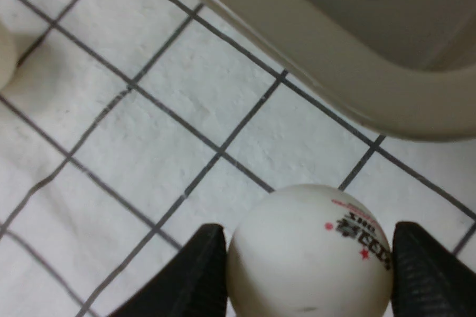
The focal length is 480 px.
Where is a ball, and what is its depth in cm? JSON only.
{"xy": [309, 268], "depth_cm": 9.5}
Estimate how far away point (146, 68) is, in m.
0.169
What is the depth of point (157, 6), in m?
0.174
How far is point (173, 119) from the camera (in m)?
0.165
